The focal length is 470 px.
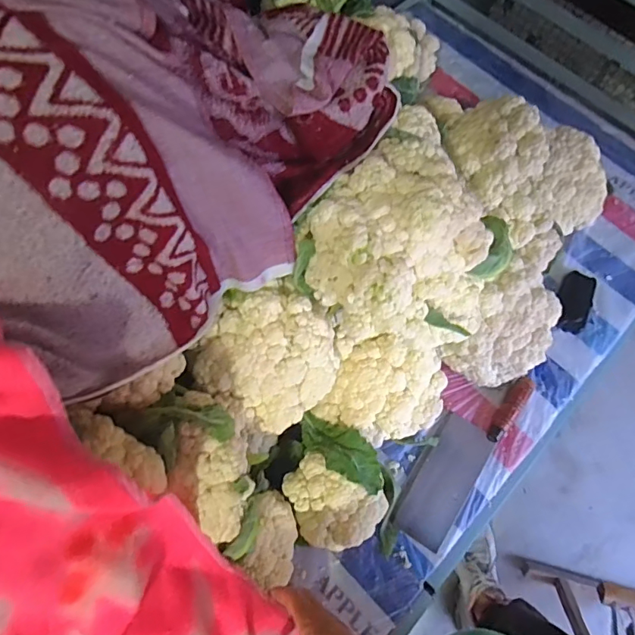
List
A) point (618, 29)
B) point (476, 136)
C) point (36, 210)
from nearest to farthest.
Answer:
1. point (36, 210)
2. point (476, 136)
3. point (618, 29)

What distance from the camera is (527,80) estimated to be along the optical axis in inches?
38.43

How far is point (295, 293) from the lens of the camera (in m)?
0.564

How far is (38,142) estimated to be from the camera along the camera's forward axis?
0.312m

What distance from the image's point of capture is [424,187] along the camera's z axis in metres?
0.495

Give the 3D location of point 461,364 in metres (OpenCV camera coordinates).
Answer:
(0.212, 0.070, 0.692)

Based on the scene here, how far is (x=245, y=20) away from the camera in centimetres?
47.6

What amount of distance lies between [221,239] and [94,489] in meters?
0.251

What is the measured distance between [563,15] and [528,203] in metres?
0.930

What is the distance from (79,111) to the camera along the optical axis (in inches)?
12.18

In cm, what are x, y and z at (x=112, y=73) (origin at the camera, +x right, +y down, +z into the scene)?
(-14.4, -17.2, 32.9)

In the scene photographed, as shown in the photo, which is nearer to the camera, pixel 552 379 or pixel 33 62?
pixel 33 62

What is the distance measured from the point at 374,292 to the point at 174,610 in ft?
1.190

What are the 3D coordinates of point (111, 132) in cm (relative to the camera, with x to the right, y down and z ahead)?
(-14.2, -12.7, 32.2)

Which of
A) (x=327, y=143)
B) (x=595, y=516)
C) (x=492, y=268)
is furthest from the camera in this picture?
(x=595, y=516)

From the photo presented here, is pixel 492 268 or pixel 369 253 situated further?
pixel 492 268

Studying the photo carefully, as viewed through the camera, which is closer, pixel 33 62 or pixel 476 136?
pixel 33 62

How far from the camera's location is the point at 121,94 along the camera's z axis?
0.330 metres

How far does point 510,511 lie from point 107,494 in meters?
0.967

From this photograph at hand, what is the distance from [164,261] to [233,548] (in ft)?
1.035

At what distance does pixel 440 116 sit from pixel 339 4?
9.60 inches

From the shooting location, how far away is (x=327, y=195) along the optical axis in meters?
0.524

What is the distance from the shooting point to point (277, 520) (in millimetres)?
578
